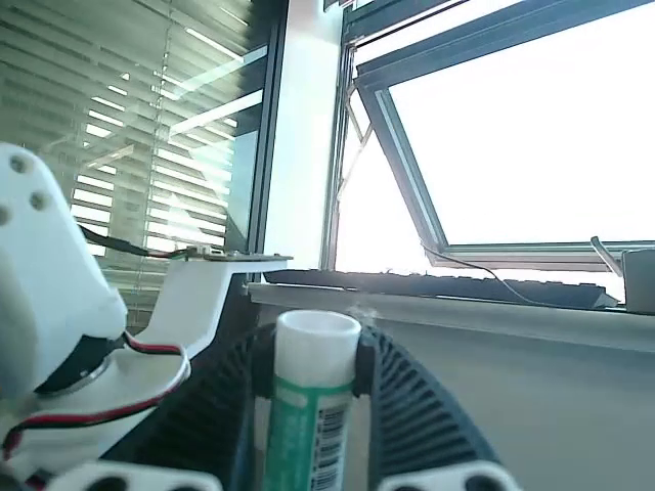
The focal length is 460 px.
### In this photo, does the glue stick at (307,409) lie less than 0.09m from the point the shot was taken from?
no

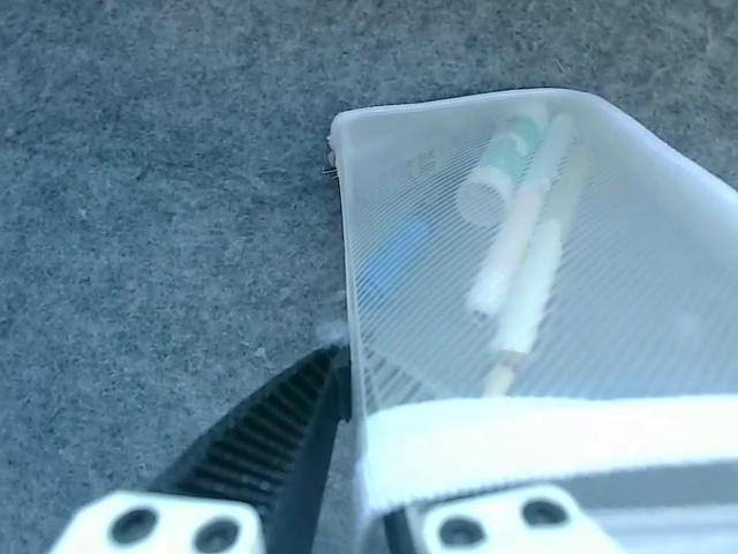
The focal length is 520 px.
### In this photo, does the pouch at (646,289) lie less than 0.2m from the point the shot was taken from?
no

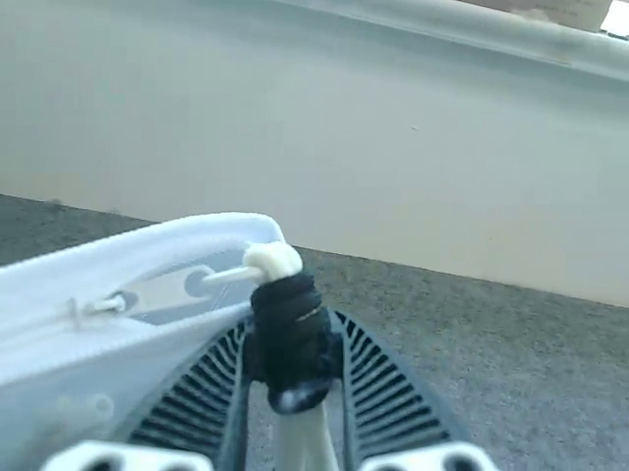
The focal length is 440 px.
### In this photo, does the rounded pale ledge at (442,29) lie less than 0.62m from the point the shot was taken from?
yes

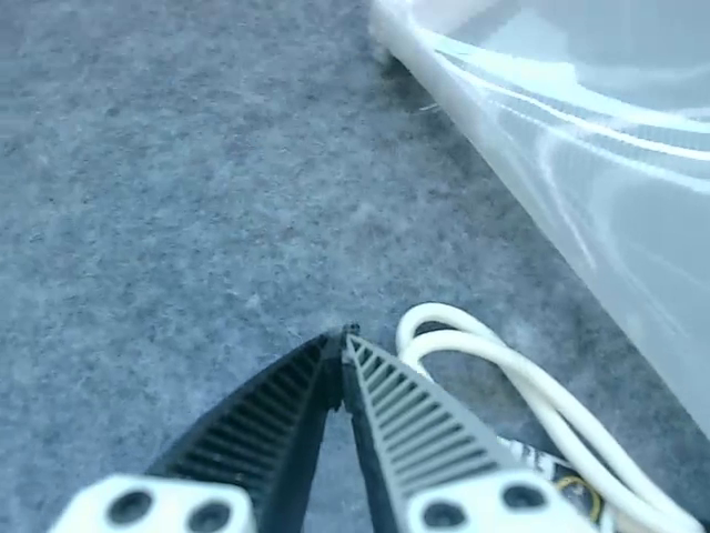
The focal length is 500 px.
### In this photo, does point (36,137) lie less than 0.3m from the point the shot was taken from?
yes

